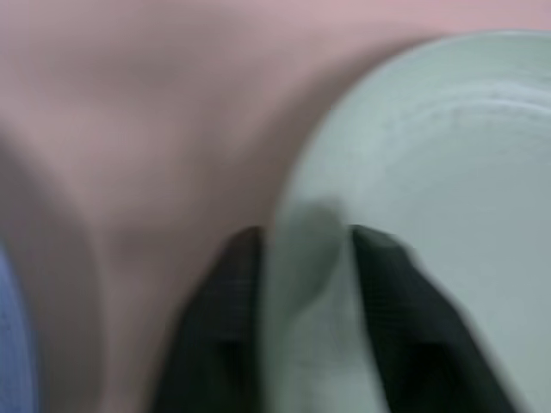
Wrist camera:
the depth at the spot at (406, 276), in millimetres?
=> 73
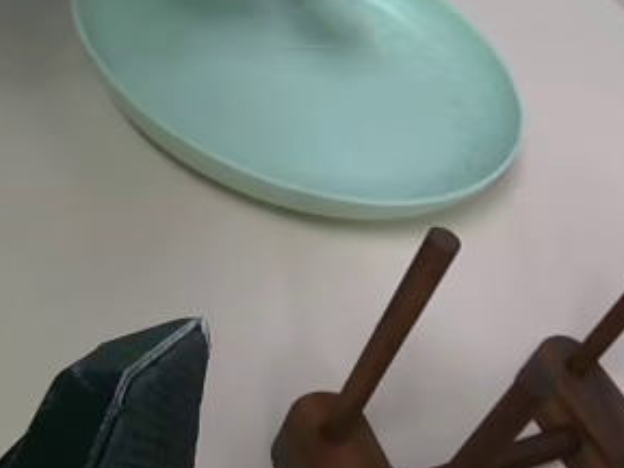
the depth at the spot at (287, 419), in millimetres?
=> 234
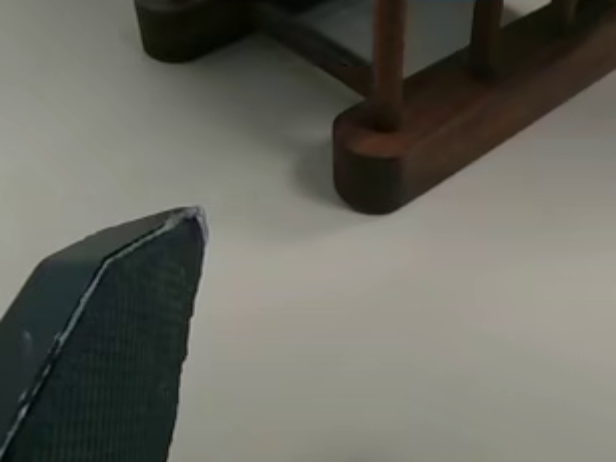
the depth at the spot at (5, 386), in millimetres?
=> 66
